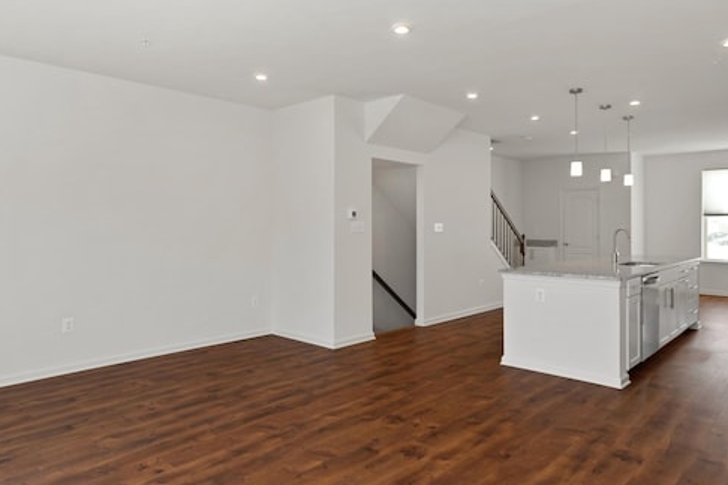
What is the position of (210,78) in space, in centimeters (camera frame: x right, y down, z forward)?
(-155, -167, 519)

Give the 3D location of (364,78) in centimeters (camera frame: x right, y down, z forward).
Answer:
(1, -165, 507)

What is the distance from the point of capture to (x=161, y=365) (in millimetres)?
5207

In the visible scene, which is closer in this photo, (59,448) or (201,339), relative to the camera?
(59,448)

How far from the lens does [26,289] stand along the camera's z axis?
15.5ft

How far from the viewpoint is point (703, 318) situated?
7.45 meters

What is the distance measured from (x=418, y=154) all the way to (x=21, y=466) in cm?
528

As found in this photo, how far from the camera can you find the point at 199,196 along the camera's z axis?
5898 millimetres

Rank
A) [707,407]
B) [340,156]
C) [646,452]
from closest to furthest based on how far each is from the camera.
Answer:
[646,452]
[707,407]
[340,156]

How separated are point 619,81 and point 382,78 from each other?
2456mm

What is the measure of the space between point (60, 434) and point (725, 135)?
9.55 meters

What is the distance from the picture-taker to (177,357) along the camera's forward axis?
5.55 metres

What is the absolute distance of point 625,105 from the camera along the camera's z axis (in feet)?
20.2

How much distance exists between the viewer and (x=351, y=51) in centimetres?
429

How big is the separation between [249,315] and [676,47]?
5.30m

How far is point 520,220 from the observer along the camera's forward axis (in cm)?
1149

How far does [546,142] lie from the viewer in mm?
9057

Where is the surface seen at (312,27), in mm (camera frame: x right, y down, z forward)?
(-383, -1610, 3780)

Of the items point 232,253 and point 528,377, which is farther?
point 232,253

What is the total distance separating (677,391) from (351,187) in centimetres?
381

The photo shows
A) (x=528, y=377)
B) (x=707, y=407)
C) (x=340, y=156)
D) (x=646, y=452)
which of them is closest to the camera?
(x=646, y=452)

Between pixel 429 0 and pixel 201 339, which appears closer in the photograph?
pixel 429 0

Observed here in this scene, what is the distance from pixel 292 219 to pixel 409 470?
392 centimetres
